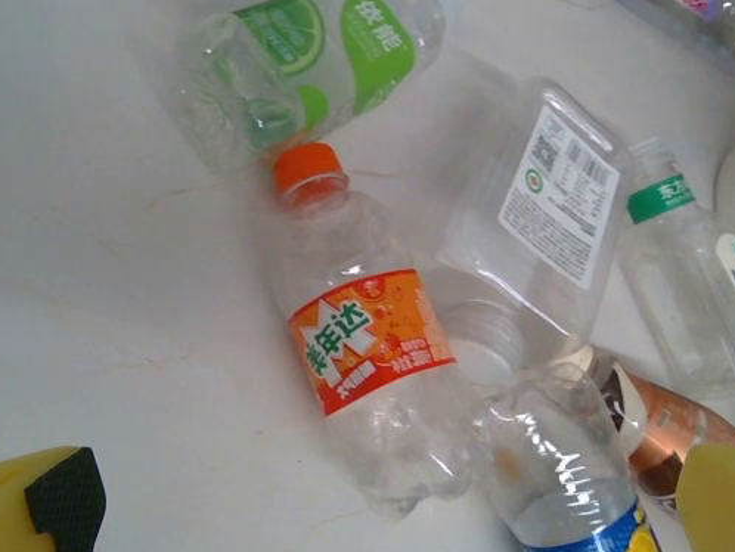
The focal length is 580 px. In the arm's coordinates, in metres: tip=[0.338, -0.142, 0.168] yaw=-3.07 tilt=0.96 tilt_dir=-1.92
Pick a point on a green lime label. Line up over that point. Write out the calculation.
Green lime label: at (380, 46)
Going straight down, the gripper lands at: (184, 491)
Error right in the image ≈ 0.049 m
Error up in the image ≈ 0.180 m
Image right, in the arm's axes = (cos(yaw), sin(yaw)) = (cos(-3.07), sin(-3.07)) = (-0.997, -0.072)
Image up, in the arm's axes = (-sin(yaw), cos(yaw)) = (0.072, -0.997)
Move = error right · image right + error up · image up = 0.049 · (-0.997, -0.072) + 0.180 · (0.072, -0.997) = (-0.036, -0.183) m
Target = tip + move = (0.338, -0.142) + (-0.036, -0.183) = (0.302, -0.325) m
Distance to move = √((-0.036)² + (-0.183)²) = 0.187 m
Lined up already (within 0.02 m)? 0.187 ≥ 0.02, so no
